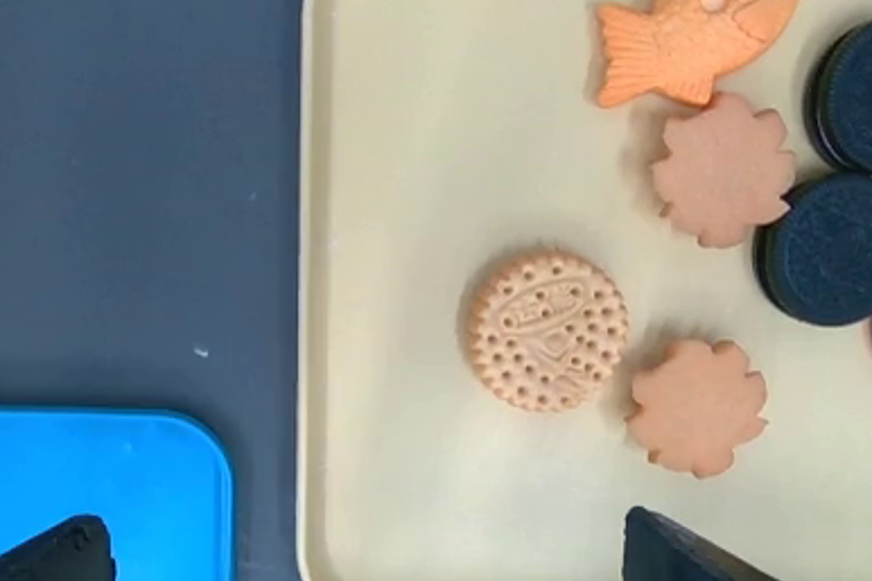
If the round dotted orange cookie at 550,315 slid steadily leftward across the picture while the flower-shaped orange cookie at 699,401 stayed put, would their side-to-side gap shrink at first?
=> no
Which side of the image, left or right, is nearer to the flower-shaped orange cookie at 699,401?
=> right
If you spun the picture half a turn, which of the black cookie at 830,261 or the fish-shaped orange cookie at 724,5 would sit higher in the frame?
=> the black cookie
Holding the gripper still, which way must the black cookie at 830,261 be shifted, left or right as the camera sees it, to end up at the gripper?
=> left
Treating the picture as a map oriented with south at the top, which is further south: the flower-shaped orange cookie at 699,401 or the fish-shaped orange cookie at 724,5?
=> the fish-shaped orange cookie
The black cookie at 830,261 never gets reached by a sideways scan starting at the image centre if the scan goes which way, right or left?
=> left
